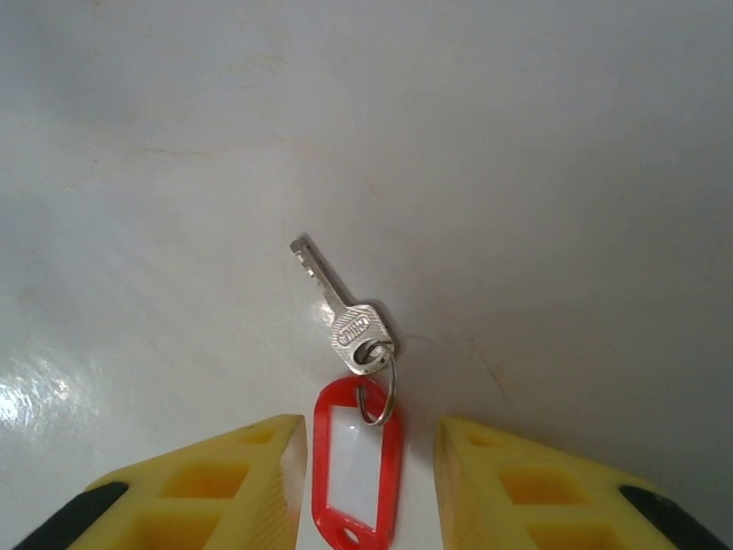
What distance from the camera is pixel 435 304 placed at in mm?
92

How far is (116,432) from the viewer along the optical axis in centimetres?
16.2

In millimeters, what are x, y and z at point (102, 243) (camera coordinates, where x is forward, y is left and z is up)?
(149, 87, 10)

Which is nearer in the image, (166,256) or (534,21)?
(534,21)

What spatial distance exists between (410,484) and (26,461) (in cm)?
19.7

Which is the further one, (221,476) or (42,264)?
(42,264)

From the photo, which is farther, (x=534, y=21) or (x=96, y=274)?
(x=96, y=274)

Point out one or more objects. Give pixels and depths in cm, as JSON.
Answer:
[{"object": "small silver key", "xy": [340, 307], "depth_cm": 10.4}, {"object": "red oval tag", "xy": [357, 464], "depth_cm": 10.3}]

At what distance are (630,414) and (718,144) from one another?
1.79 inches

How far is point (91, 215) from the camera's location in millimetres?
150

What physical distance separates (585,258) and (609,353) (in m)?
0.02

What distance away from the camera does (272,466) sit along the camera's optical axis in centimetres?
6.9

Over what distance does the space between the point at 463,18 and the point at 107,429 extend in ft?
0.57

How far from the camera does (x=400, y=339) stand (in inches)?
3.82

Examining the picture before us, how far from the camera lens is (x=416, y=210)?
9.2 cm

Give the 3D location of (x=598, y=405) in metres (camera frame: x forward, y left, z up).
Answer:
(0.080, -0.042, -0.023)

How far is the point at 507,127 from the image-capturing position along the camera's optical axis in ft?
0.26

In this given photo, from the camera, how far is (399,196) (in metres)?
0.09
